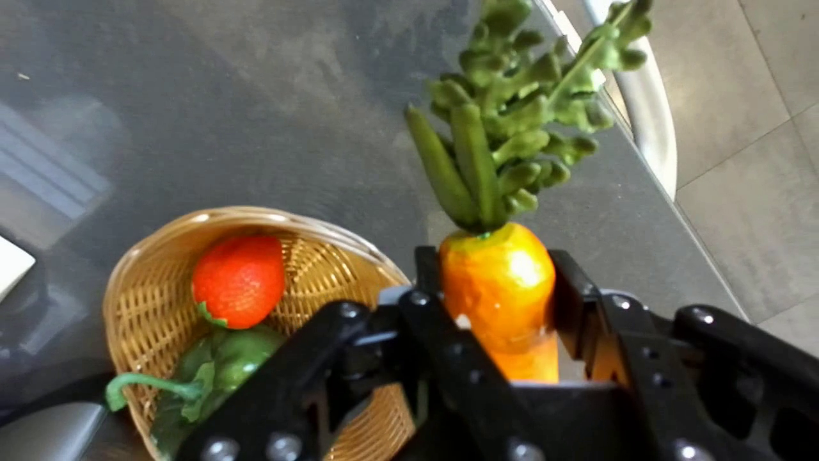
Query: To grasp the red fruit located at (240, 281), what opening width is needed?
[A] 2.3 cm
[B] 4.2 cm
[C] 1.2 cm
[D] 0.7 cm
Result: [B] 4.2 cm
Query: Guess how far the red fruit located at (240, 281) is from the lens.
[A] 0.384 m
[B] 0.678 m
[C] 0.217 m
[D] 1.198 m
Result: [C] 0.217 m
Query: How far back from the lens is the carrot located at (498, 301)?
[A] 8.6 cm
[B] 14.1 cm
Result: [B] 14.1 cm
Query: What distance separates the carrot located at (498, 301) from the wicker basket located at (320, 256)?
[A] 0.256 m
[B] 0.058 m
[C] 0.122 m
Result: [C] 0.122 m
